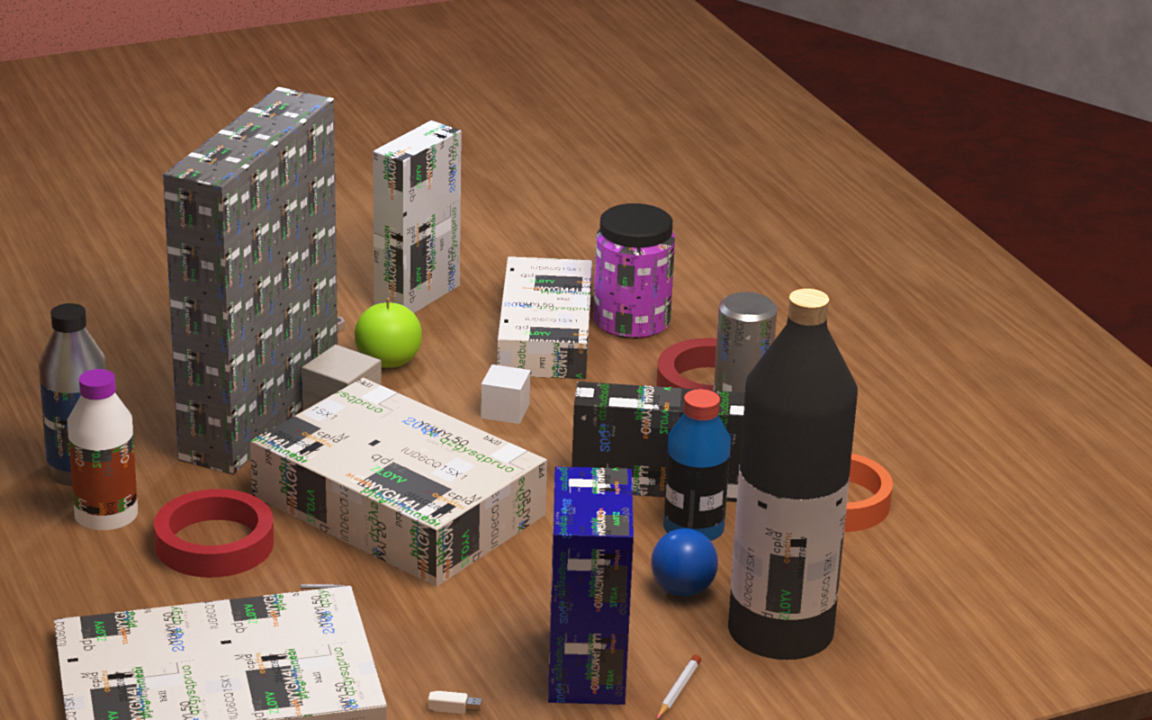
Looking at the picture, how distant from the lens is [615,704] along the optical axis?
206.1 centimetres

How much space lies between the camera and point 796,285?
8.816 feet

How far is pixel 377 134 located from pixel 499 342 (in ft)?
1.853

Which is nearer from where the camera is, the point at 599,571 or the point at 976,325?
the point at 599,571

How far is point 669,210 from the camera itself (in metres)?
2.830

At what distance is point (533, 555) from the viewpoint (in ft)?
7.353

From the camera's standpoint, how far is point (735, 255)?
107.98 inches

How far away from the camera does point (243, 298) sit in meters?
2.278

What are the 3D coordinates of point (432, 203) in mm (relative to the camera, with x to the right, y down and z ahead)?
(-142, -154, 2576)

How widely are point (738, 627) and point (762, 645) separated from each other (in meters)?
0.026

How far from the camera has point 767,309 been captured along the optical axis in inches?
92.89

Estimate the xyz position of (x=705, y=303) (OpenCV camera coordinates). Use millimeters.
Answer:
(131, -57, 2647)

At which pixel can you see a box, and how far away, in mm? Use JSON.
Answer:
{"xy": [399, 480], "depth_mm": 2230}

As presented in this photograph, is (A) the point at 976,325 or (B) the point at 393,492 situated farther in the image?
(A) the point at 976,325

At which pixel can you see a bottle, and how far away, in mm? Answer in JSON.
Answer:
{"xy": [697, 468], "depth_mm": 2228}

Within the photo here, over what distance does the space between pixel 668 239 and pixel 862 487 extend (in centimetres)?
34.6

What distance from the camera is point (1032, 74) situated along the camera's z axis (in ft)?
15.555

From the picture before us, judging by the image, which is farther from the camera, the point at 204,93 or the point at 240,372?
the point at 204,93

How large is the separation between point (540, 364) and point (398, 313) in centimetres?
14.5
